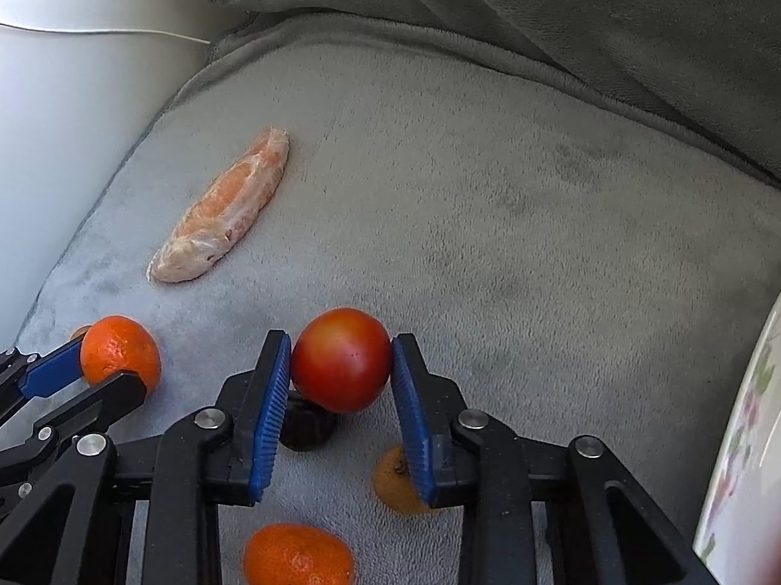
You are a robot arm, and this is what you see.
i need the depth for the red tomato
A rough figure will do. 111 mm, roughly.
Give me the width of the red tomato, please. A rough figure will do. That'd be about 29 mm.
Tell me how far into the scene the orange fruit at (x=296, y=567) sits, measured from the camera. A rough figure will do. Roughly 91 mm.
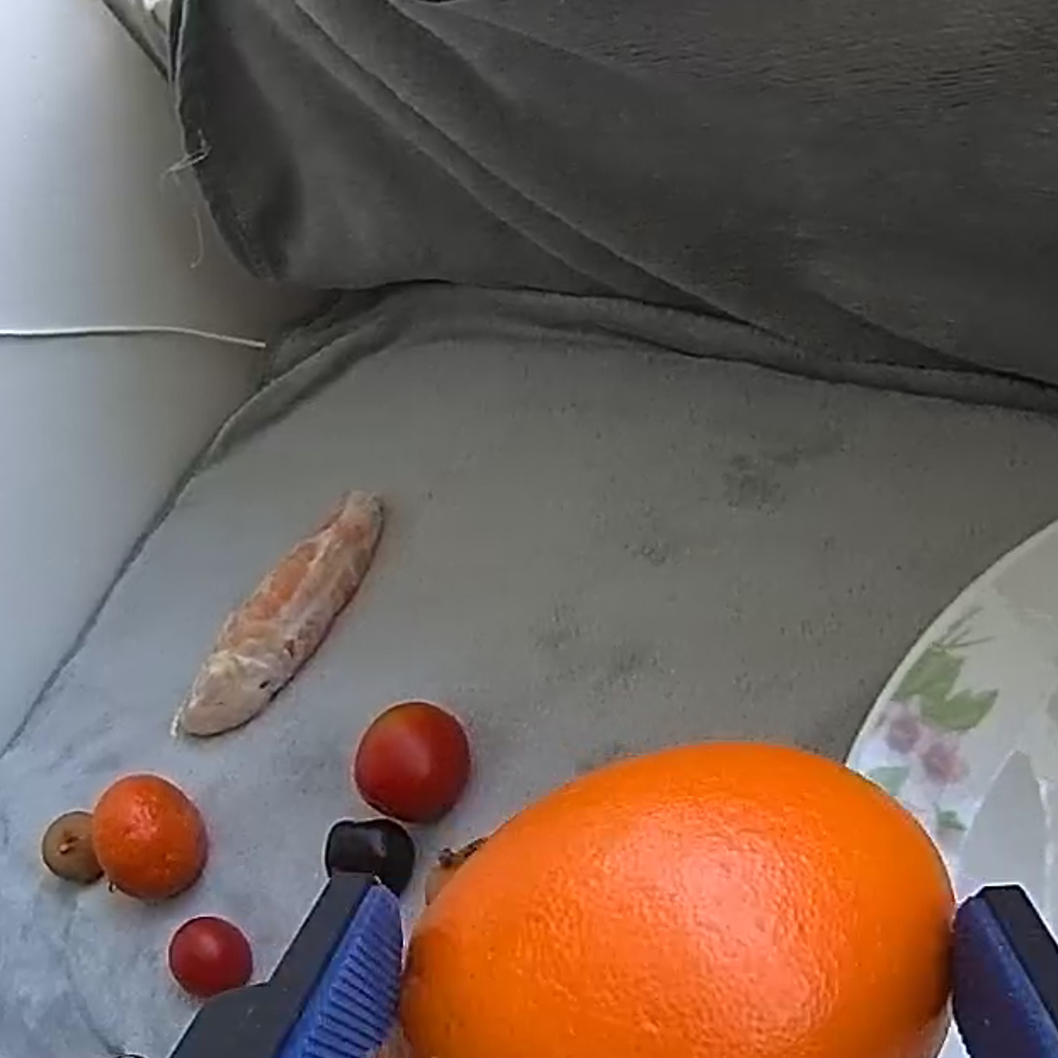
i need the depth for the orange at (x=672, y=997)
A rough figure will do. 102 mm, roughly.
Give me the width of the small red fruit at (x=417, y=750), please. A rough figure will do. That'd be about 32 mm.
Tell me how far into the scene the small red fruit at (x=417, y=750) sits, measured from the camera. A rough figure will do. Roughly 275 mm.
